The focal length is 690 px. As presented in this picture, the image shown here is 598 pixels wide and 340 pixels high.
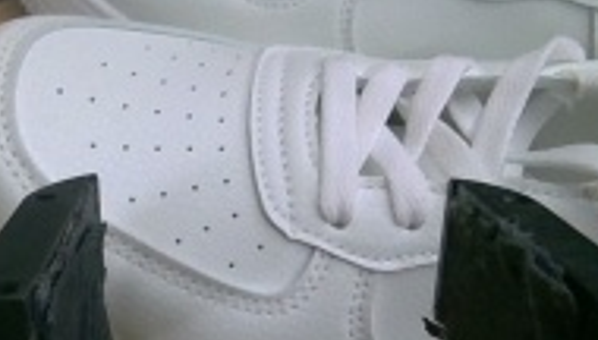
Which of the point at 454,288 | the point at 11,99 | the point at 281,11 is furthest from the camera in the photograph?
the point at 281,11

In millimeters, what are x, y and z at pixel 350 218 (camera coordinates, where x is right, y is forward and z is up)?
(11, 153, -11)

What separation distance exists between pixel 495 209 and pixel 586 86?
0.330 ft

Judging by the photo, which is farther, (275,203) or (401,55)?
(401,55)

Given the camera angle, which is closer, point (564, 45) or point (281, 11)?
point (564, 45)

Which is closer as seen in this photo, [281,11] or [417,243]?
[417,243]

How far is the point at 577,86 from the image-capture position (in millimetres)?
182

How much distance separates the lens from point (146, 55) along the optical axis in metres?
0.163

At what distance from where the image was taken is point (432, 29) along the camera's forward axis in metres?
0.214

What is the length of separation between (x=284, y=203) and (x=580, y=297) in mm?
82

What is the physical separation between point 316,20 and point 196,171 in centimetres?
7.8

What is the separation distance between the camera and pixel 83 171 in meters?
0.140

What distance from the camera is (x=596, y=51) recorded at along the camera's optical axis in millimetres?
217

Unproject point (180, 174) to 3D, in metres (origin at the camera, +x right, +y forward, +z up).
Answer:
(-0.026, 0.148, -0.001)

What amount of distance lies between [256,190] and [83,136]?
4.0cm

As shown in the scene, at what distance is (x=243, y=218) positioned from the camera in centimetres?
15.0

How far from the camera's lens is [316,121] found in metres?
0.163

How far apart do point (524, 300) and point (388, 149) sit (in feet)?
0.256

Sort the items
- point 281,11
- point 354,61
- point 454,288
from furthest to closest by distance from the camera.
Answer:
1. point 281,11
2. point 354,61
3. point 454,288

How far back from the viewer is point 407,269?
0.157 meters

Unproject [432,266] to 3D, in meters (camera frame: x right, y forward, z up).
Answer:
(0.029, 0.158, -0.022)

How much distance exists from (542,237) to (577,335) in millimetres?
15

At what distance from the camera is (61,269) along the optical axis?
0.251 ft
